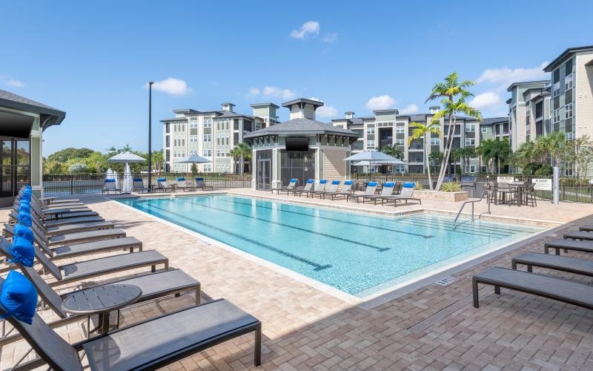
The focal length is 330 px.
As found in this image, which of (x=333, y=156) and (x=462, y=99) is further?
(x=333, y=156)

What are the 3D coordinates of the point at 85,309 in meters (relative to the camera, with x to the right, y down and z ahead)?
(-1.71, 1.01, 2.70)

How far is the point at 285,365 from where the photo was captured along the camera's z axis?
115 inches

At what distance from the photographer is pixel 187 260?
20.5 feet

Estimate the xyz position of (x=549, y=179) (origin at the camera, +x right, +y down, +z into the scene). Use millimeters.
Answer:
(12466, -310, 16375)

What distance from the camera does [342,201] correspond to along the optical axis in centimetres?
1723

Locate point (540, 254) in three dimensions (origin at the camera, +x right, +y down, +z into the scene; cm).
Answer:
(370, 104, 504)

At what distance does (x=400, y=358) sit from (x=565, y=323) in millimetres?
2182

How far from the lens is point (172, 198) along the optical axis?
2031 centimetres

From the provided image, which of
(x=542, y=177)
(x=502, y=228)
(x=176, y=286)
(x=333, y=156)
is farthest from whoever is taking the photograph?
(x=333, y=156)

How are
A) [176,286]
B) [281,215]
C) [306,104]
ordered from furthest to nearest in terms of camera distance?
1. [306,104]
2. [281,215]
3. [176,286]

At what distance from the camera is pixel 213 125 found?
63406 mm

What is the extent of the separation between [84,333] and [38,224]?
3.36m

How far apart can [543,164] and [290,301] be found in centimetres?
3276

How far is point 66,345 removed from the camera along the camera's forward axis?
2240 millimetres

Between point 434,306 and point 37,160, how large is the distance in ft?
54.1

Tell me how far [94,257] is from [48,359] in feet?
17.9

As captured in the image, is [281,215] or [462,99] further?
[462,99]

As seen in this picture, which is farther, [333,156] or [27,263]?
[333,156]

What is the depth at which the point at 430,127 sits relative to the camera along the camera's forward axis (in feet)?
64.7

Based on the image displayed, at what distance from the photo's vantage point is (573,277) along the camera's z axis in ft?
17.7

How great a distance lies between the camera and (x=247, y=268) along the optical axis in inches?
228

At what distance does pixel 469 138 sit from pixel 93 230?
2835 inches
